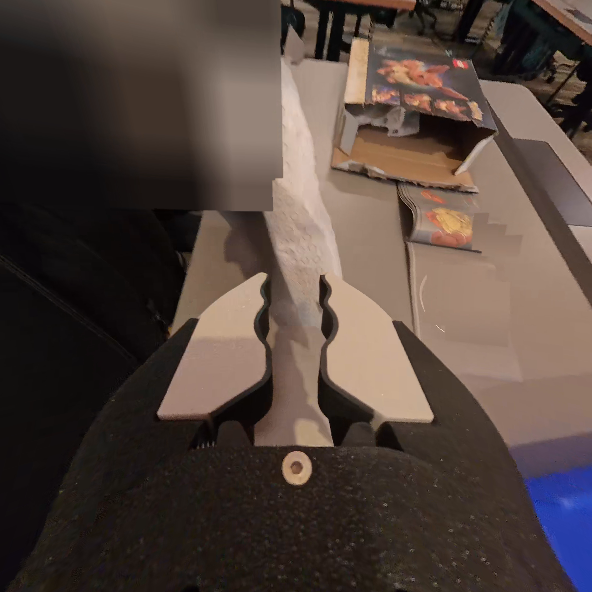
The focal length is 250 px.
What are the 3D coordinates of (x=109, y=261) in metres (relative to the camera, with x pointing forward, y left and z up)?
(0.229, 0.169, 0.031)

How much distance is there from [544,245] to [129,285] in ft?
1.94

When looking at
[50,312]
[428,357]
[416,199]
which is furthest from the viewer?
[416,199]

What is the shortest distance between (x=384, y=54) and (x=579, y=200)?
47.7cm

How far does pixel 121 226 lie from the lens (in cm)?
23.5

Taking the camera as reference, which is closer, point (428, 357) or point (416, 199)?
point (428, 357)

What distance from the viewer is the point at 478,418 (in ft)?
0.21

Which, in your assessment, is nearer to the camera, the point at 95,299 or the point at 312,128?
the point at 95,299

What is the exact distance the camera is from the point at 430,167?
1.553ft

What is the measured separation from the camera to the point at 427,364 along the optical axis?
7.7cm

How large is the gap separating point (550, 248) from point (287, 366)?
462 mm

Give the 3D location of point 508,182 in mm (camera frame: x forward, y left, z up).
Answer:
(477, -404, 216)

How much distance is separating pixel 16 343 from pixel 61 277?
51mm

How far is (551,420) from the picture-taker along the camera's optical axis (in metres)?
0.28

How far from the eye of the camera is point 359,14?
138.8 cm

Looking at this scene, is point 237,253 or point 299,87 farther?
point 299,87

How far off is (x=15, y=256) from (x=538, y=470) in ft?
1.58

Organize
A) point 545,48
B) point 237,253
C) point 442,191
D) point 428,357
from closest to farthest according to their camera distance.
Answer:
point 428,357, point 237,253, point 442,191, point 545,48

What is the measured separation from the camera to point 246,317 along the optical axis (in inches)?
3.72

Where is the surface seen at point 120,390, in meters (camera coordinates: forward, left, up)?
(0.069, 0.048, -0.026)

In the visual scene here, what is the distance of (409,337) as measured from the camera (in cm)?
8.7

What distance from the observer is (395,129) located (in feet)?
1.64

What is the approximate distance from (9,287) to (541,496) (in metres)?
0.38
